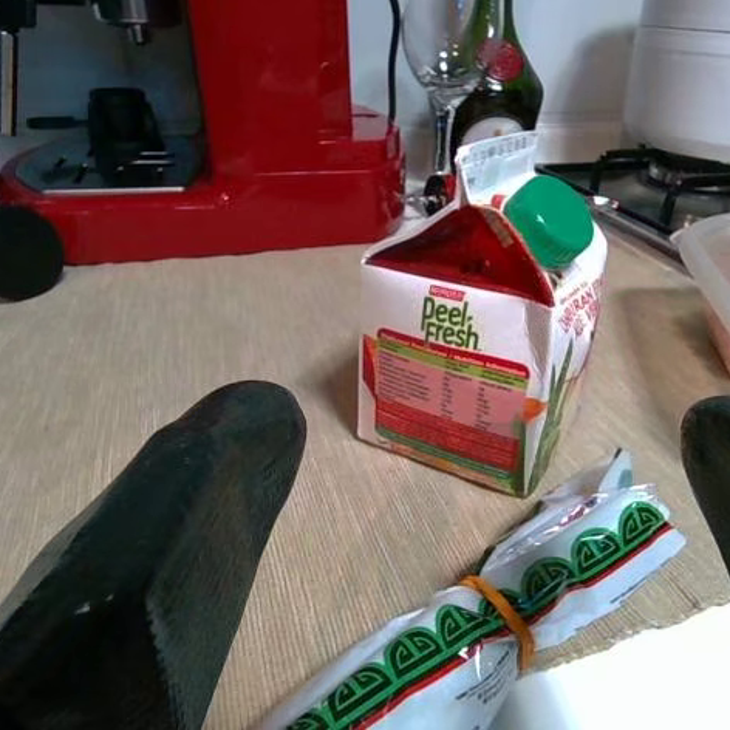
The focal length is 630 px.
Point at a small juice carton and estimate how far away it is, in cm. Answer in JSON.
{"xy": [475, 351], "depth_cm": 19.9}
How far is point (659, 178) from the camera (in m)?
0.569
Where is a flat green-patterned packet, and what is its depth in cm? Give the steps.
Pixel: (484, 631)
Edge pixels: (441, 590), (513, 683)
Span in pixels = sqrt((513 - 441)^2 + (683 - 590)^2) = 118 px
True span ≈ 2.7 cm
Distance = focal length * true span / span in pixels = 630 * 2.7 / 118 = 14.4 cm
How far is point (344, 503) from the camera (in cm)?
20.9
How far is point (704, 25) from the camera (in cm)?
48.5
